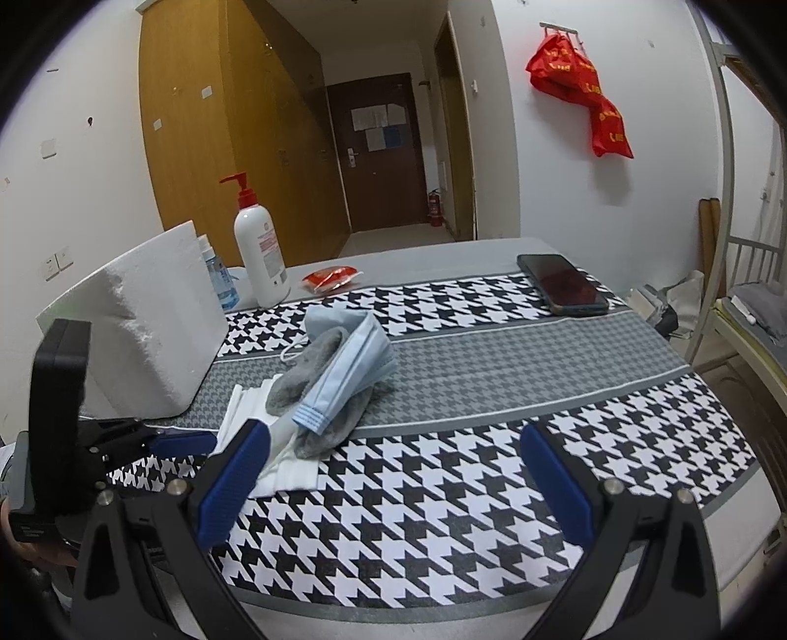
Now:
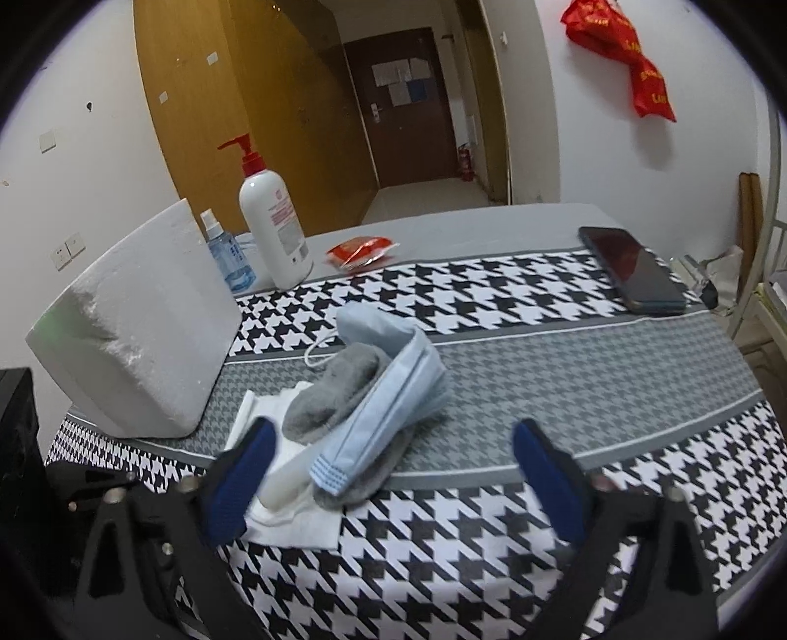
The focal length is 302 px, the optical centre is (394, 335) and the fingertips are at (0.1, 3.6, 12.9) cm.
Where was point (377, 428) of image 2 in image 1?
[344, 378]
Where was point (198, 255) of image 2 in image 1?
[197, 270]
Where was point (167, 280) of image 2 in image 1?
[174, 285]
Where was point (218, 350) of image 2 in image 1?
[209, 351]
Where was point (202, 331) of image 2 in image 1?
[198, 331]
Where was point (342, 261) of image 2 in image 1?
[315, 285]
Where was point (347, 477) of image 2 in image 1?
[324, 417]
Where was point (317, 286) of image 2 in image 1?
[293, 305]
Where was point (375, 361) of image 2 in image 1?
[339, 336]
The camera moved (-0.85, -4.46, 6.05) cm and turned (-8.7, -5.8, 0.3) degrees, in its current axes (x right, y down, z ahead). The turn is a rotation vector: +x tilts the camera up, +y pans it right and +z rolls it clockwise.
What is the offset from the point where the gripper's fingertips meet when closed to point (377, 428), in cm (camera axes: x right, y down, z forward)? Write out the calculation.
Match in image 1: (344, 378)
Lens distortion: small
Without the rotation = (344, 378) rotated by (8.7, 5.8, -0.3) degrees = (375, 332)
Parallax in y = 332 - 428 = -96 px
Pixels from centre = 332 - 335 = -3 px
Depth = (focal length · move down - pixels from centre · move ahead) / parallax = (302 · (-4.46) - (-3) · 6.05) / (-96) = (-1346.92 - (-18.15)) / (-96) = -1328.77 / (-96) = 13.8 cm
Right of the camera ≈ -0.8 cm
Down from the camera ≈ 4.5 cm
Offset = (right, down, depth) - fingertips = (-0.8, 4.5, 13.8) - (0.1, 3.6, 12.9) = (-0.9, 0.9, 0.9) cm
Between the fingers? maybe
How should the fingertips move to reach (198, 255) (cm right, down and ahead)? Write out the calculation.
Match in image 1: (197, 270)
Lens distortion: too large to triangulate
Depth ≈ 25.0 cm
Right of the camera ≈ -19.7 cm
Down from the camera ≈ -8.1 cm
Offset = (right, down, depth) - fingertips = (-19.7, -8.1, 25.0) - (0.1, 3.6, 12.9) = (-19.8, -11.7, 12.1) cm
Between the fingers? no
